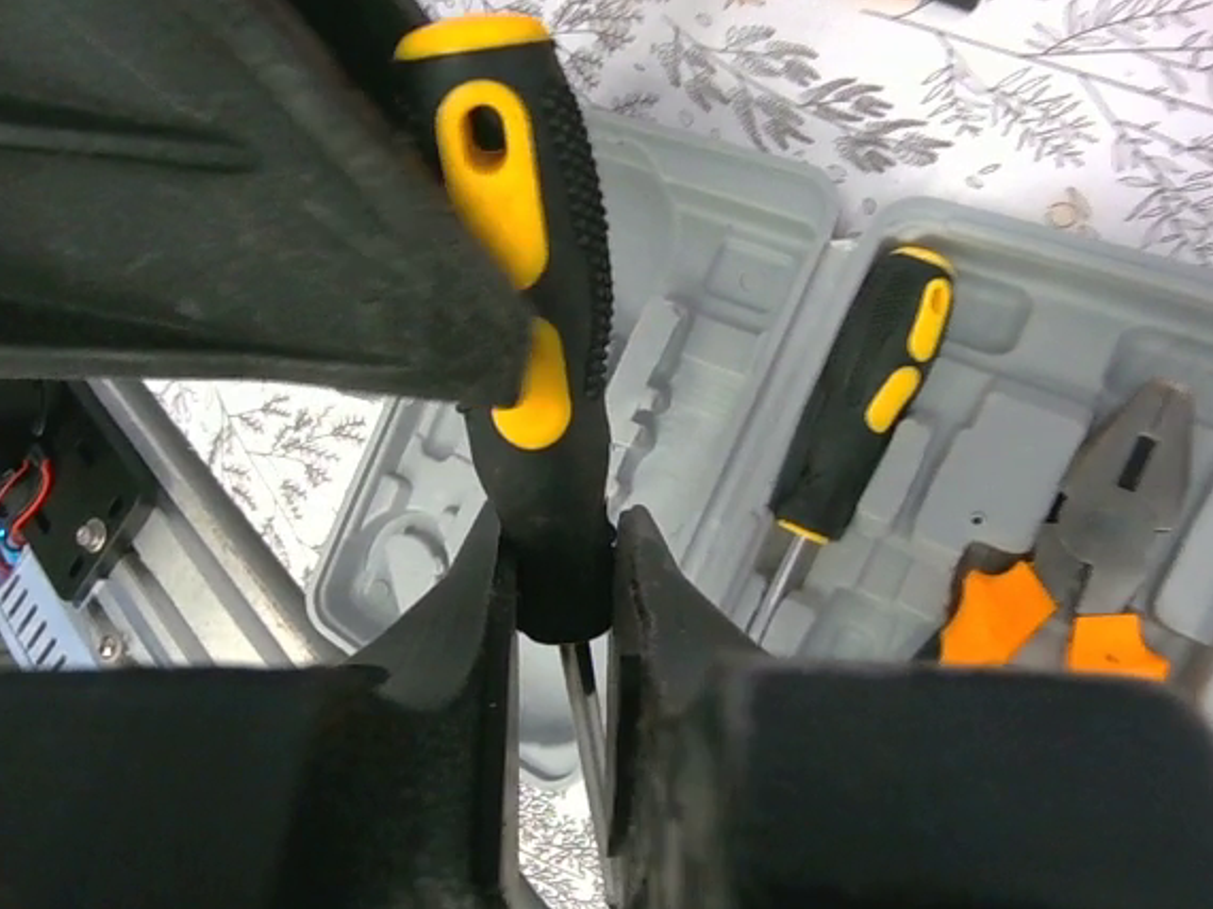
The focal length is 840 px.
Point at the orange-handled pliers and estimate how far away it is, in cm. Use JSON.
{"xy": [1122, 494], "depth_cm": 19.5}
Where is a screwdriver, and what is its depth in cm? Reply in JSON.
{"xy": [886, 345], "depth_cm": 21.8}
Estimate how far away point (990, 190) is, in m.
0.24
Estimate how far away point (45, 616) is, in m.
0.38
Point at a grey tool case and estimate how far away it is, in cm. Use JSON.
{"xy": [733, 279], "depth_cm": 26.4}
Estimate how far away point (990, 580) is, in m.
0.20
